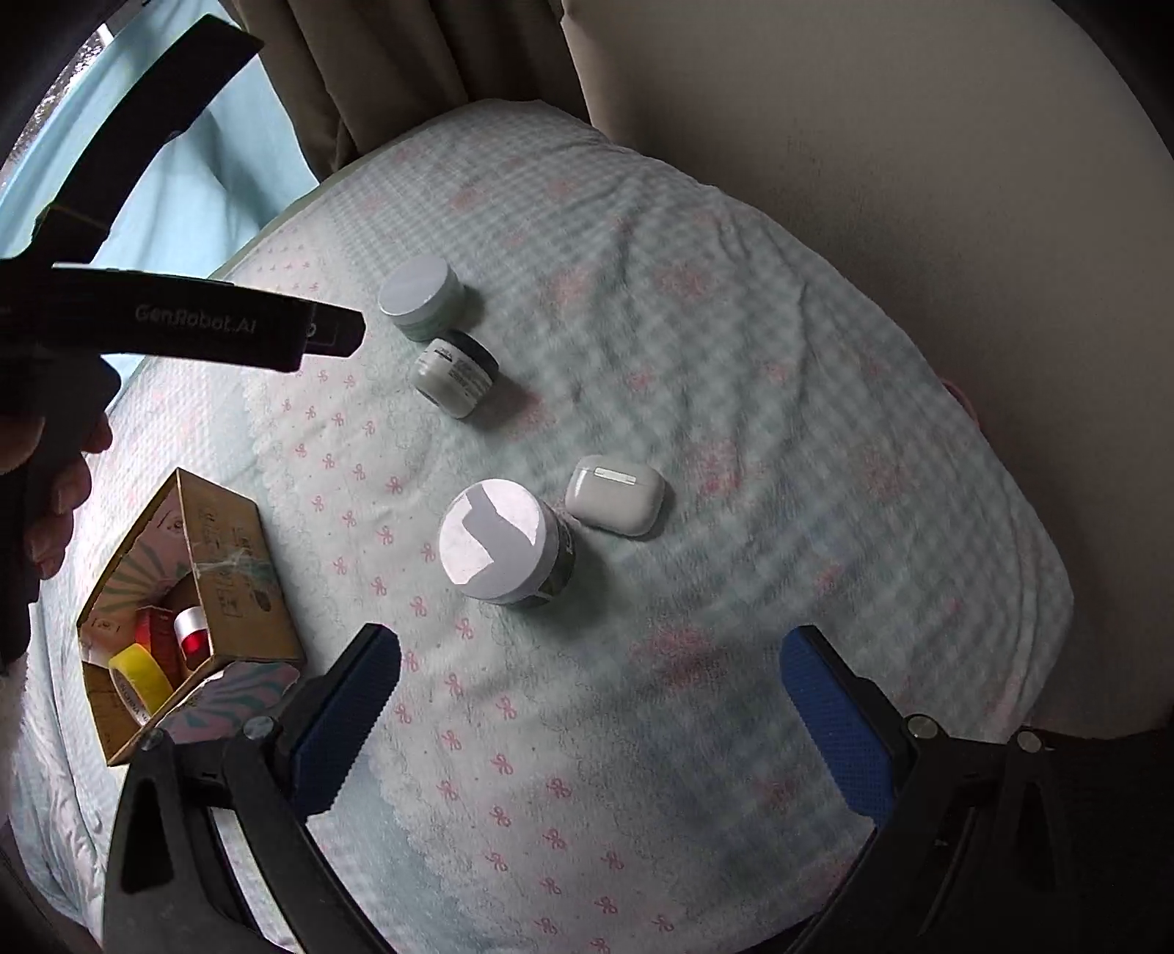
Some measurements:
The distance from the camera to the jar at (503, 544) is 23.8 cm.
Width-wise, the jar at (503, 544) comes in at 8.1 cm.
